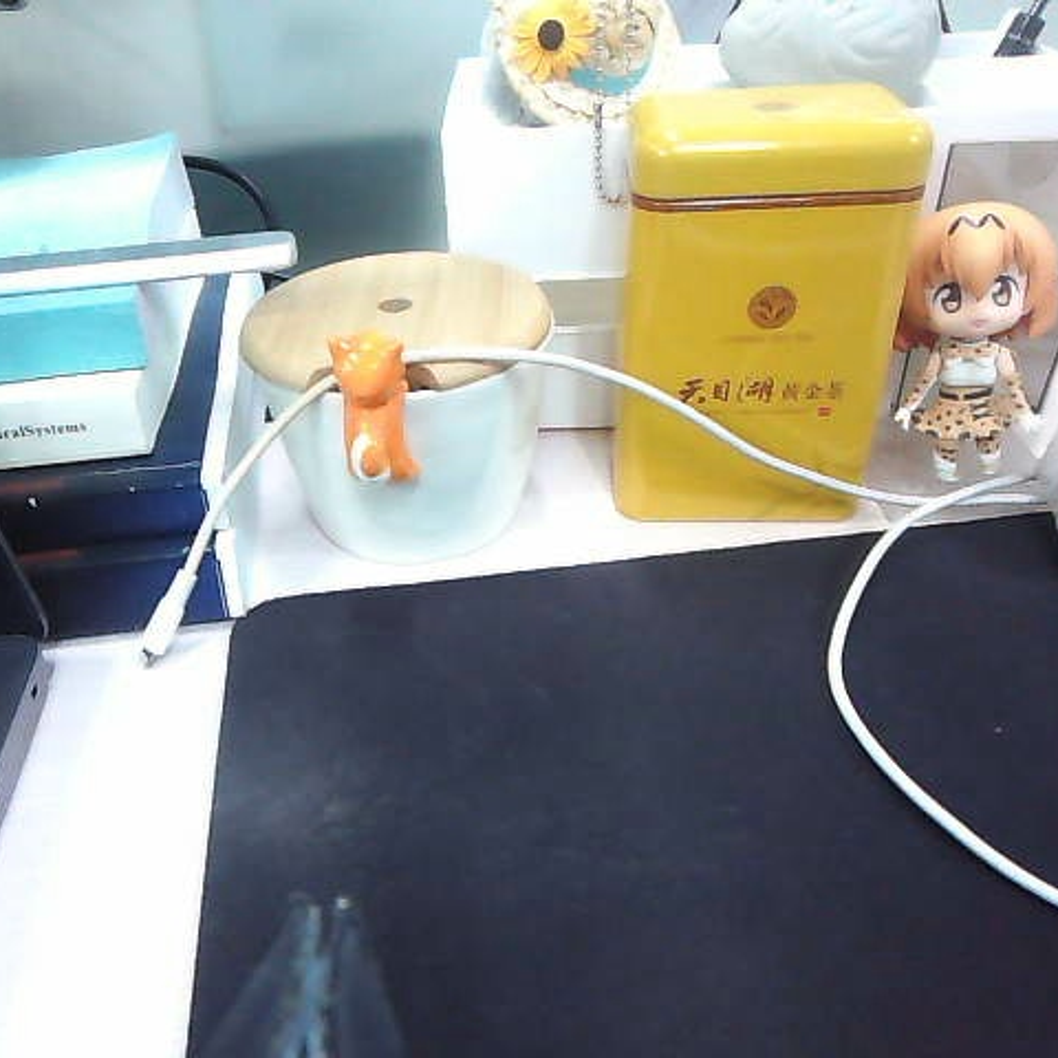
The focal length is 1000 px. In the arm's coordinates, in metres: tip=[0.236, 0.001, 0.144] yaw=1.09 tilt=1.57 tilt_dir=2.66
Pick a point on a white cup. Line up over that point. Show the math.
White cup: pixel (457, 481)
Going straight down, the gripper lands: below the picture
Offset right in the picture: about 0.007 m
Offset up in the picture: about 0.230 m
Picture right, in the arm's axes = (cos(yaw), sin(yaw)) = (cos(1.09), sin(1.09)) = (0.462, 0.887)
Picture up, in the arm's axes = (-sin(yaw), cos(yaw)) = (-0.887, 0.462)
Move = offset right * picture right + offset up * picture up = 0.007 * (0.462, 0.887) + 0.230 * (-0.887, 0.462) = (-0.201, 0.112) m
Target = tip + move = (0.236, 0.001) + (-0.201, 0.112) = (0.035, 0.113) m
Distance to move = sqrt((-0.201)^2 + 0.112^2) = 0.230 m
Lined up already (within 0.02 m)? 0.230 >= 0.02, so no
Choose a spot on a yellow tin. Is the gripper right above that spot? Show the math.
Yellow tin: pixel (772, 300)
Going straight down, the gripper lands: below the picture
Offset right in the picture: about 0.110 m
Offset up in the picture: about 0.248 m
Picture right, in the arm's axes = (cos(yaw), sin(yaw)) = (cos(1.09), sin(1.09)) = (0.462, 0.887)
Picture up, in the arm's axes = (-sin(yaw), cos(yaw)) = (-0.887, 0.462)
Move = offset right * picture right + offset up * picture up = 0.110 * (0.462, 0.887) + 0.248 * (-0.887, 0.462) = (-0.169, 0.212) m
Target = tip + move = (0.236, 0.001) + (-0.169, 0.212) = (0.067, 0.213) m
Distance to move = sqrt((-0.169)^2 + 0.212^2) = 0.271 m
Lined up (within 0.02 m)? 0.271 >= 0.02, so no
